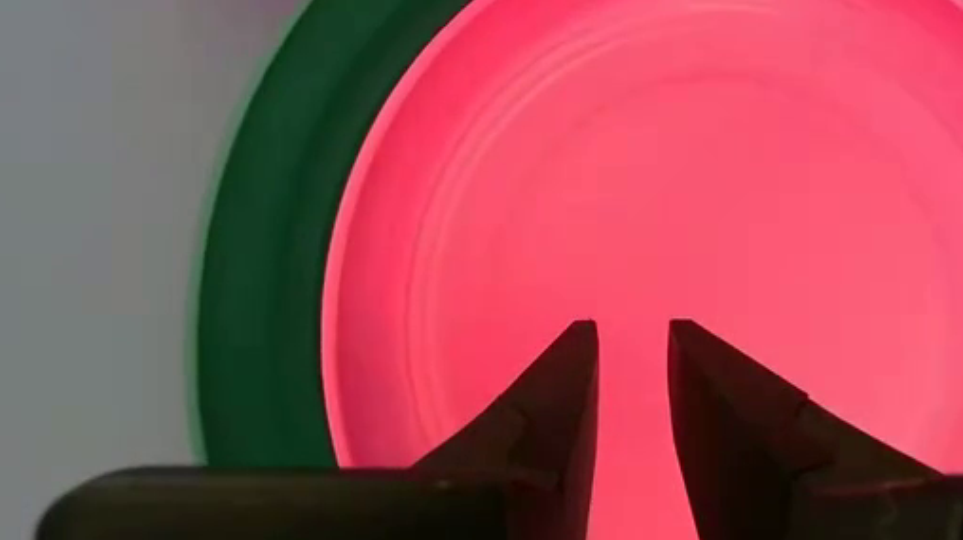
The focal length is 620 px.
Which way, left or right, is the wrong direction to pan the camera to centre the opaque pink plate at pixel (721, 129)?

Left

Which way, right or left, should the opaque pink plate at pixel (721, 129) be pushed, as seen from the camera, to bring it to the middle of the picture?

Left

